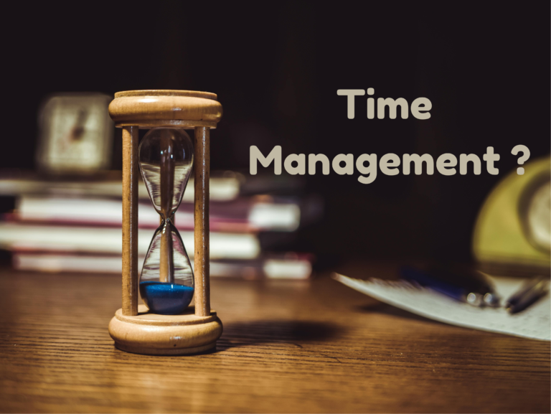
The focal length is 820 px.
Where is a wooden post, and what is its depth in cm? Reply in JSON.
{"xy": [130, 221], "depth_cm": 45.5}
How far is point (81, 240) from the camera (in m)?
0.693
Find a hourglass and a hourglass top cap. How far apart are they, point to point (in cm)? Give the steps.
Hourglass: at (167, 243), depth ≈ 47.2 cm
Hourglass top cap: at (165, 109), depth ≈ 43.4 cm
Offset in the image plane ≈ 7.3 cm
Depth offset = 47.2 - 43.4 = 3.8 cm
Total distance = √(offset in the image plane² + depth offset²) = √(7.3² + 3.8²) = 8.2 cm
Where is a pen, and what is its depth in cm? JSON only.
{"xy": [455, 285], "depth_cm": 58.6}
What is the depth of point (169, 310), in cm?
45.3
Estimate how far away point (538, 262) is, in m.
0.756
